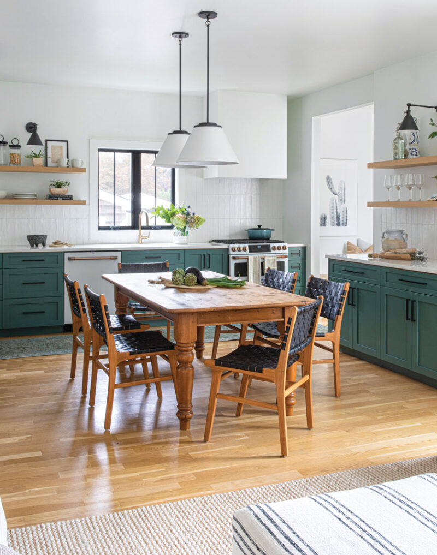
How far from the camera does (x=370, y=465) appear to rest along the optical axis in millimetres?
3076

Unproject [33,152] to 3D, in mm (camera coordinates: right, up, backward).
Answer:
(-2076, 1400, -6547)

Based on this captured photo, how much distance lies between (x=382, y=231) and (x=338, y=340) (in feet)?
6.38

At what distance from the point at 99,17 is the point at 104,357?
7.99 feet

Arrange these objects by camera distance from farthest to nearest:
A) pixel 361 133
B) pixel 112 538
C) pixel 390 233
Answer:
pixel 361 133
pixel 390 233
pixel 112 538

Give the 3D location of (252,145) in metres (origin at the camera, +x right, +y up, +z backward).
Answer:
(0.41, 1.57, -6.96)

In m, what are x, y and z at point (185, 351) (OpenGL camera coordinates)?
(-0.19, -0.44, -3.46)

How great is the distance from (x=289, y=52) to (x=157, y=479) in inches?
152

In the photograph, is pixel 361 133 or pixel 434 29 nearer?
pixel 434 29

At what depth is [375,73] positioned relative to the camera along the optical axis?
577cm

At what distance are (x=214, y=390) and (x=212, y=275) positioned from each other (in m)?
1.81

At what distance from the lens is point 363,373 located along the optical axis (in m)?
4.82

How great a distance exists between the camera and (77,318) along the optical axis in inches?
175

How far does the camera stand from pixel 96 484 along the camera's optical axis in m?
2.86

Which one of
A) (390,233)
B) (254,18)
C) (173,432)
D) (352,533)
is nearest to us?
(352,533)

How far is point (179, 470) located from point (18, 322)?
3627 mm

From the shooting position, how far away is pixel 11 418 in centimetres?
375

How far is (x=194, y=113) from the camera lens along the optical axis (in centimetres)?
731

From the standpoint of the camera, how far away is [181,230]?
6.93 m

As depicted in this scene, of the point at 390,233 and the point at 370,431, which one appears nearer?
the point at 370,431

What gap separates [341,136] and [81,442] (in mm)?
7295

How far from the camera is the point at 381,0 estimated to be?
3.87 metres

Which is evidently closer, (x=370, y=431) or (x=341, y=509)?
(x=341, y=509)
